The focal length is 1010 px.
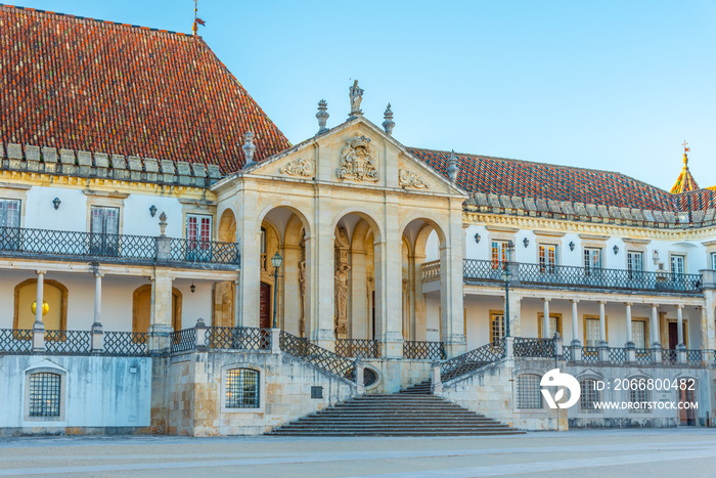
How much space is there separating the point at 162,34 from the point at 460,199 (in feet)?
47.6

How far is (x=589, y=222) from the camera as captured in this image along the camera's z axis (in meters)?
45.5

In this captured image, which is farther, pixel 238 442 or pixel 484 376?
pixel 484 376

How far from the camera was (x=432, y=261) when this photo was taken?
4128 cm

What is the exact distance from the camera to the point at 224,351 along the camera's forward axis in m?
31.3

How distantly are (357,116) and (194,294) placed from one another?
8.81 m

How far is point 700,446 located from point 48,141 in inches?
941

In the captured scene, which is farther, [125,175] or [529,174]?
[529,174]

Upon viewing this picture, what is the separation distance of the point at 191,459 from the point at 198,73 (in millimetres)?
24360

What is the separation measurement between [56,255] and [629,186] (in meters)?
29.1

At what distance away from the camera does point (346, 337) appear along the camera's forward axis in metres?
39.3

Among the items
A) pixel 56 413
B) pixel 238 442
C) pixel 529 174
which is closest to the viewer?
pixel 238 442

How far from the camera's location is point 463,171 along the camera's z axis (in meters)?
45.8

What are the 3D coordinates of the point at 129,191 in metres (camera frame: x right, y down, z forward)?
(-8.19, -1.69, 36.38)

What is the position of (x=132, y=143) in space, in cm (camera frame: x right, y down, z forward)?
(-838, -354, 3772)

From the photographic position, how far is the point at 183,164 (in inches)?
1474

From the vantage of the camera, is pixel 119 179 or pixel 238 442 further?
pixel 119 179

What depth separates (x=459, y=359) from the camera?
37.0 meters

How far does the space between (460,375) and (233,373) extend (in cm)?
858

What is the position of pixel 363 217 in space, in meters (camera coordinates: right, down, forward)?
(0.21, -0.80, 37.69)

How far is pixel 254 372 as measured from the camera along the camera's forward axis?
31750 millimetres

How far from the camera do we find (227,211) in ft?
121

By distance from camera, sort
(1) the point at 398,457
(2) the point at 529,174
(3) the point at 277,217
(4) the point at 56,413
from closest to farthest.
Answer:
(1) the point at 398,457 → (4) the point at 56,413 → (3) the point at 277,217 → (2) the point at 529,174
